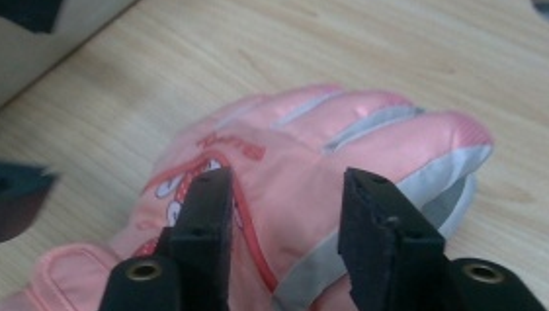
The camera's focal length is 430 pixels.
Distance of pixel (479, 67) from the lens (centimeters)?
28.1 centimeters

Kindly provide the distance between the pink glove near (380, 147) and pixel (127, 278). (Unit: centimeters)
8.3 centimeters

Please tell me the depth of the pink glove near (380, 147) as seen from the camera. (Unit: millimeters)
124 millimeters

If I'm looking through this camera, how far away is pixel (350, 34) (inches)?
11.6 inches

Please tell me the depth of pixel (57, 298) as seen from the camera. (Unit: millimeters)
94 millimeters

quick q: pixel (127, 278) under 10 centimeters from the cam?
yes

